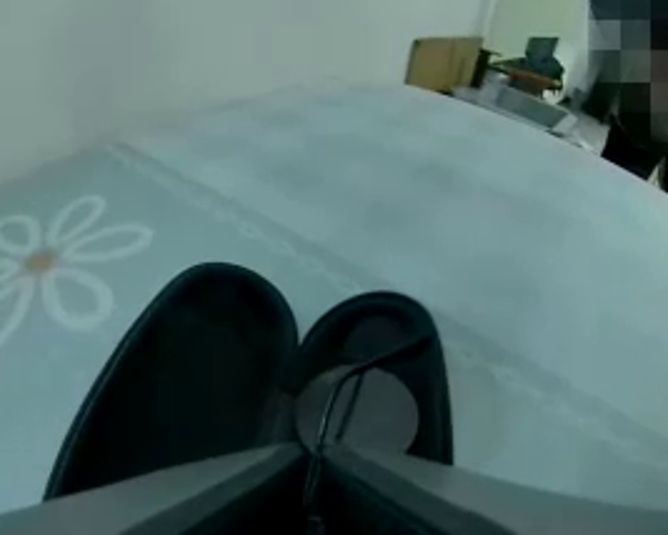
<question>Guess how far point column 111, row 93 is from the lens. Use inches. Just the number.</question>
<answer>21.5</answer>
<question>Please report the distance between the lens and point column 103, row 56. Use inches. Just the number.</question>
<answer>19.7</answer>
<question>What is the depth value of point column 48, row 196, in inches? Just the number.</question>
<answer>10.8</answer>
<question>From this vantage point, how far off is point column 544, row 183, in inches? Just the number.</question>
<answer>14.8</answer>
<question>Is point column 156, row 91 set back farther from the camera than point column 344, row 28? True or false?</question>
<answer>False</answer>
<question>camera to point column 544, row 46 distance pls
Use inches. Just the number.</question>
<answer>127.8</answer>
